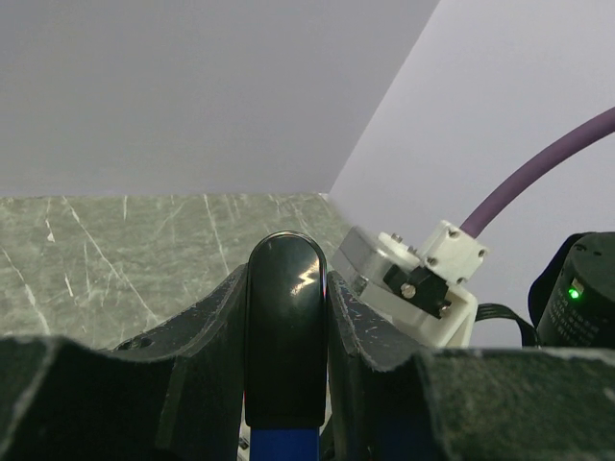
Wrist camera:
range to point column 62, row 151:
52 centimeters
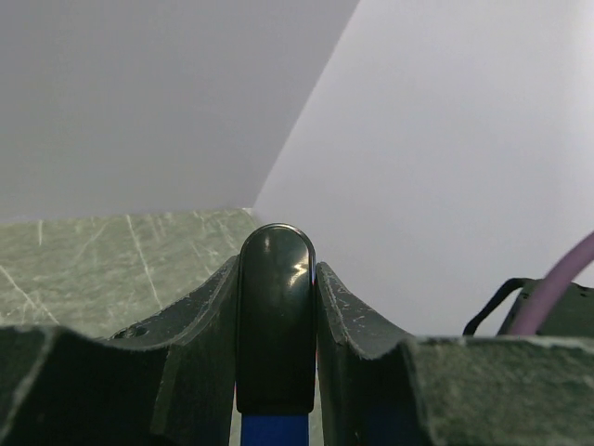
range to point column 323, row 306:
11 centimeters
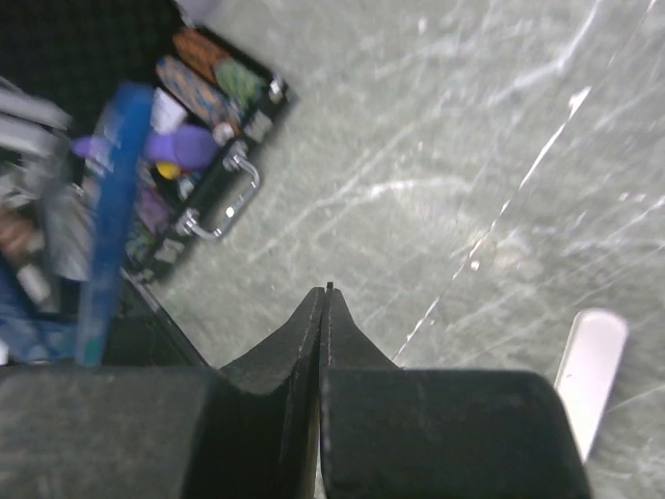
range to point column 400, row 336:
36 centimeters
